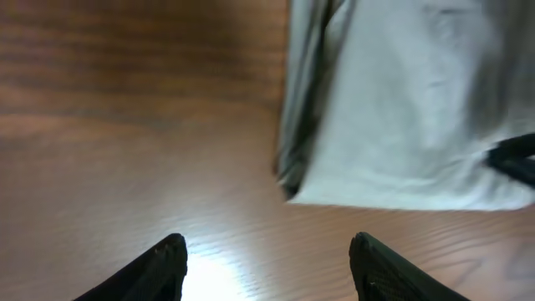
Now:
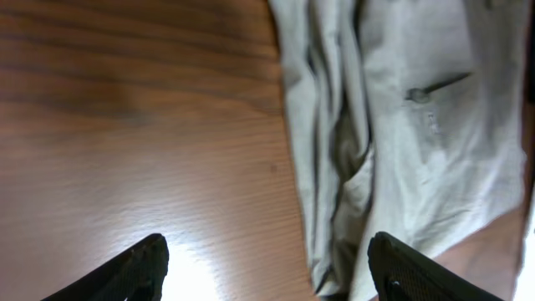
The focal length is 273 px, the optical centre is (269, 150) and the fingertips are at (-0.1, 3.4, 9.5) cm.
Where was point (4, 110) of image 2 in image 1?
[58, 123]
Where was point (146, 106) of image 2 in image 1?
[169, 112]
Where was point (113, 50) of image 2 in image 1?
[140, 68]
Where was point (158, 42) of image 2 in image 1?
[177, 57]
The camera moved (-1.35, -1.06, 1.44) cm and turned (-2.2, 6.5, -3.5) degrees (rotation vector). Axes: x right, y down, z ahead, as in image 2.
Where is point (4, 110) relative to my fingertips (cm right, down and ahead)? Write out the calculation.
Same point in image 1: (58, 123)
Lens distortion: small
Corrected for the turn = (58, 123) rotated by (2.2, -6.5, 3.5) degrees = (5, 94)
Parallax in y = 94 - 110 = -16 px
Pixels from centre = 94 - 150 = -56 px
Depth = (focal length * move down - pixels from centre * move ahead) / parallax = (273 * (-1.06) - (-56) * 1.44) / (-16) = (-289.38 - (-80.64)) / (-16) = -208.74 / (-16) = 13.0 cm
Right of the camera ~ -12.8 cm
Down from the camera ~ -1.9 cm
Offset = (right, down, depth) - fingertips = (-12.8, -1.9, 13.0) - (-0.1, 3.4, 9.5) = (-12.7, -5.3, 3.5) cm
Would closing now pinch that exact spot? no
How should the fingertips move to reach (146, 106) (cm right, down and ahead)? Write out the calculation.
Same point in image 1: (169, 112)
Lens distortion: small
Corrected for the turn = (169, 112) rotated by (2.2, -6.5, 3.5) degrees = (134, 92)
Parallax in y = 92 - 106 = -14 px
Pixels from centre = 92 - 150 = -58 px
Depth = (focal length * move down - pixels from centre * move ahead) / parallax = (273 * (-1.06) - (-58) * 1.44) / (-14) = (-289.38 - (-83.52)) / (-14) = -205.86 / (-14) = 14.7 cm
Right of the camera = (x - centre x) * depth / focal length = (146 - 269) * 14.7 / 273 = -6.6 cm
Down from the camera = (y - centre y) * depth / focal length = (106 - 150) * 14.7 / 273 = -2.4 cm
Offset = (right, down, depth) - fingertips = (-6.6, -2.4, 14.7) - (-0.1, 3.4, 9.5) = (-6.5, -5.8, 5.2) cm
Would closing now pinch that exact spot? no
